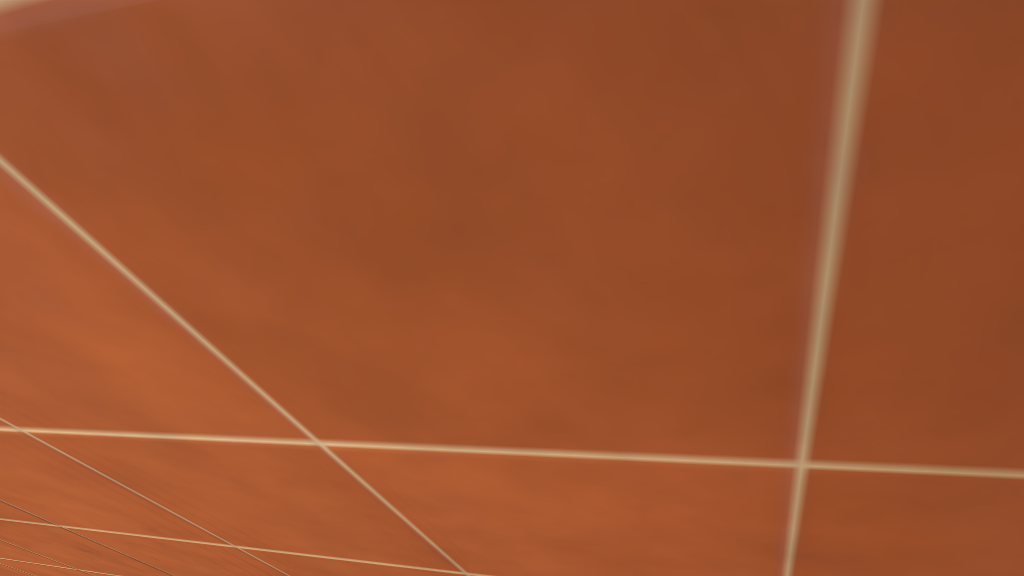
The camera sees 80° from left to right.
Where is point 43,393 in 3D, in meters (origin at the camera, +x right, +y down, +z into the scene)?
(-0.336, 0.076, 0.441)

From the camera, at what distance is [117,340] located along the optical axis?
1.152 ft

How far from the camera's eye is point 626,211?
205 mm

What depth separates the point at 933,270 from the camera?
0.201 metres

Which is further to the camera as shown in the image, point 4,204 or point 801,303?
point 4,204

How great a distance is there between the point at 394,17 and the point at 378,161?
53 mm

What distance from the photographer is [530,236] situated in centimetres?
22.3

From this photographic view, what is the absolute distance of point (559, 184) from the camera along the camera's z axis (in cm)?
20.1

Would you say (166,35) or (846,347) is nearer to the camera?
(166,35)

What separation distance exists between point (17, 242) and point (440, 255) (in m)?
0.209

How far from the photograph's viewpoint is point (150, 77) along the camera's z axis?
19.6cm

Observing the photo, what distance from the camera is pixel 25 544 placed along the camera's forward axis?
3.352ft

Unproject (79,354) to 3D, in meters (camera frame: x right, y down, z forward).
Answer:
(-0.264, 0.041, 0.376)

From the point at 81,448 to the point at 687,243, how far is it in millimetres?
559

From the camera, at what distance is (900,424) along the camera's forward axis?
0.276m

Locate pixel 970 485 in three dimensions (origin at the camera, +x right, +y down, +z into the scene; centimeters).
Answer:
(22.9, 9.9, 30.7)

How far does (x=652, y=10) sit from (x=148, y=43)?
0.488ft

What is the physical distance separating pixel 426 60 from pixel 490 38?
2.0cm

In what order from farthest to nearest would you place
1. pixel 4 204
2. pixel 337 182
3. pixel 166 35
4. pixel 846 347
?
pixel 4 204 > pixel 846 347 > pixel 337 182 > pixel 166 35

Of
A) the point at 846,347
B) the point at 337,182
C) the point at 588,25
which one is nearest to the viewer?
the point at 588,25

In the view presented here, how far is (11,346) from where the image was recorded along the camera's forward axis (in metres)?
0.385

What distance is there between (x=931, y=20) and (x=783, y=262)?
3.41 inches

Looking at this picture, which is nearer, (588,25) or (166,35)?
(588,25)
